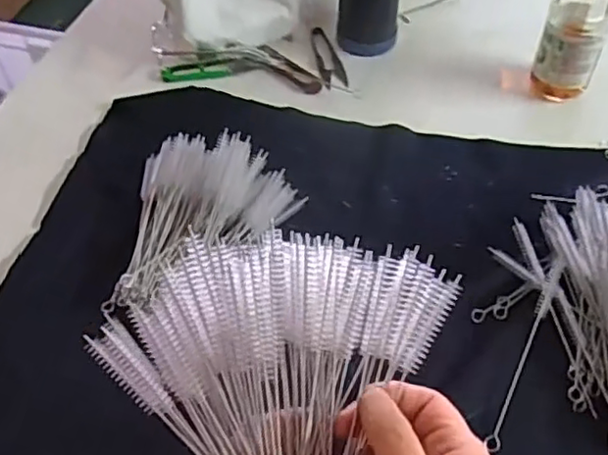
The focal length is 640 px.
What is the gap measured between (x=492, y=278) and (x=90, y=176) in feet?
1.236

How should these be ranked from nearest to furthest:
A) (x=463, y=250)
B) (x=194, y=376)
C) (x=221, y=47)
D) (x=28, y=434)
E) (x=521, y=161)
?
(x=194, y=376) < (x=28, y=434) < (x=463, y=250) < (x=521, y=161) < (x=221, y=47)

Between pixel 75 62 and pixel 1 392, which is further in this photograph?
pixel 75 62

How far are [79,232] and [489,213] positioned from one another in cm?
36.3

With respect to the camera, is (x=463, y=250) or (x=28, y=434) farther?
(x=463, y=250)

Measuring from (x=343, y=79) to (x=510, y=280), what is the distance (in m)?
0.292

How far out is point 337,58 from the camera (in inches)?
28.20

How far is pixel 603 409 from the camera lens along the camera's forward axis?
0.460m

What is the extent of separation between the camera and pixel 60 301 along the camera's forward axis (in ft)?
1.711

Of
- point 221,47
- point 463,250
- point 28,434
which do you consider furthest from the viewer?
point 221,47

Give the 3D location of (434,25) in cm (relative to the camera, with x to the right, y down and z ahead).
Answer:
(15.4, -23.7, 75.4)

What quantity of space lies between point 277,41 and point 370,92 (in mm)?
136

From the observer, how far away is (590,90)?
0.684m

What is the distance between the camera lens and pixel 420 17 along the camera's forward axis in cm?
76.8

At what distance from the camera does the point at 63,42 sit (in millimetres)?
738

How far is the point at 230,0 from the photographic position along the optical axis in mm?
666

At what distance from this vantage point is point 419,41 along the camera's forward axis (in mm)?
734

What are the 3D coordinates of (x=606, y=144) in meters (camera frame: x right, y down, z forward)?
(0.293, -0.080, 0.621)

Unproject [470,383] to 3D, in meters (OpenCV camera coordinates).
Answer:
(0.123, 0.116, 0.475)

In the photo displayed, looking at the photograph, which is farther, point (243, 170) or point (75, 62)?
point (75, 62)

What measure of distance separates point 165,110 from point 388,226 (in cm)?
26.6

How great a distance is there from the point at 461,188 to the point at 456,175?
17 mm

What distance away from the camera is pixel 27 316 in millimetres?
516
